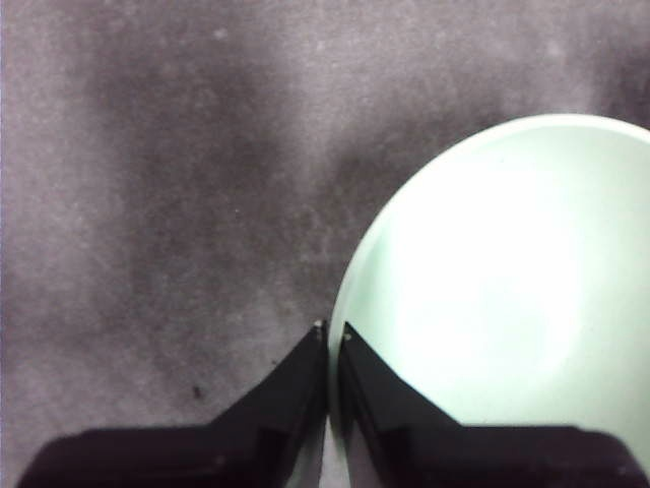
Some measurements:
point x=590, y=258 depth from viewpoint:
15.7 cm
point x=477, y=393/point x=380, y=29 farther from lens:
point x=380, y=29
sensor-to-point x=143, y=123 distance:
17.6 cm
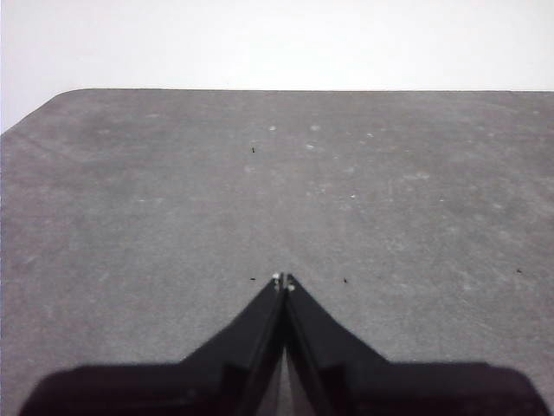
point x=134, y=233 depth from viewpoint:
35.4 cm
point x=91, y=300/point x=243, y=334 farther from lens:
point x=91, y=300
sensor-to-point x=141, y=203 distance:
39.7 cm
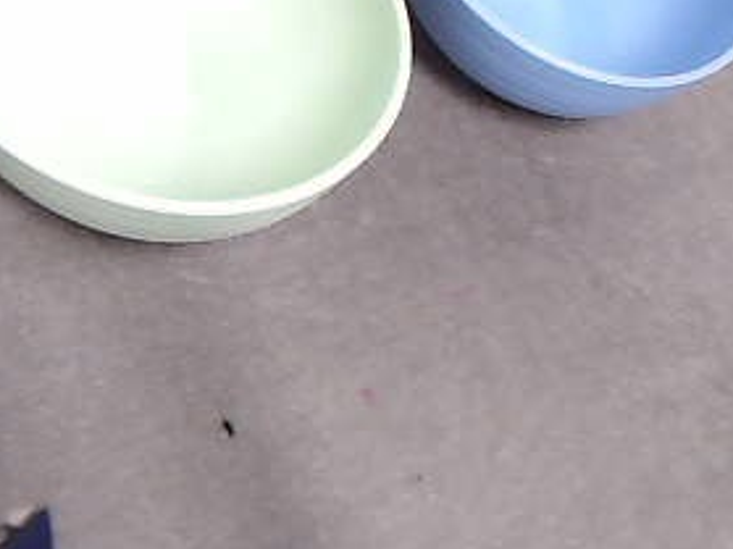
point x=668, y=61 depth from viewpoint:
41.3 cm
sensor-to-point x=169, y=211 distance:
30.4 cm
